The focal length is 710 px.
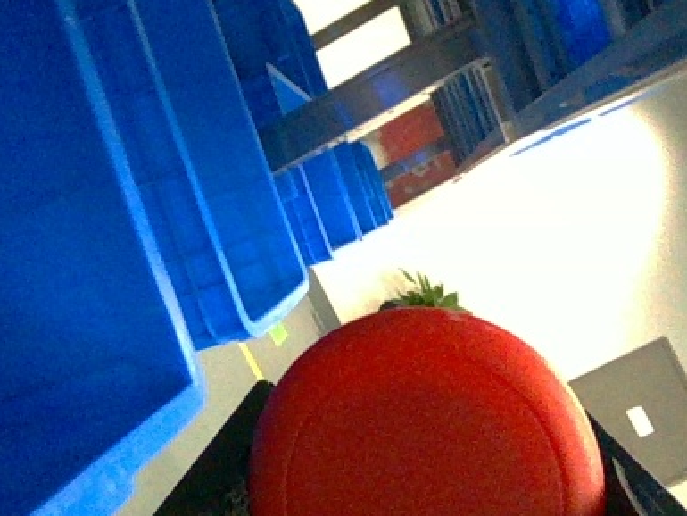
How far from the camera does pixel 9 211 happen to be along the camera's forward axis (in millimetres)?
398

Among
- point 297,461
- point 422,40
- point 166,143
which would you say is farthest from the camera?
point 422,40

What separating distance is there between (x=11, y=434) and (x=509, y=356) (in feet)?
1.327

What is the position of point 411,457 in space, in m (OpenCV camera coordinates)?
(0.007, 0.021, 0.074)

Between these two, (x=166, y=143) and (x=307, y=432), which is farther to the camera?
(x=166, y=143)

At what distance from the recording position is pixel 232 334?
564 millimetres

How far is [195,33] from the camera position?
83.5cm

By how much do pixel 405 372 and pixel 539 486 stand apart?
0.018m

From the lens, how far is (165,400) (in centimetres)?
37.7

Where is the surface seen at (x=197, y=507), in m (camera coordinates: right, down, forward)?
(-0.015, 0.025, 0.071)

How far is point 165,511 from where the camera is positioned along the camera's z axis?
0.235 ft

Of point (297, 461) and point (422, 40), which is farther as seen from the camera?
point (422, 40)

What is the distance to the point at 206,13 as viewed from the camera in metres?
0.839

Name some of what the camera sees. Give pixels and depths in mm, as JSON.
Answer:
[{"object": "red button", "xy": [429, 468], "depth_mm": 74}]

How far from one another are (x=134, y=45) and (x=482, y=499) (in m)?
0.539

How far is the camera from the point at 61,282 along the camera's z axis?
400 mm

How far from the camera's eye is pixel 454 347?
2.98 inches

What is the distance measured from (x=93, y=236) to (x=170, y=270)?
0.163 metres
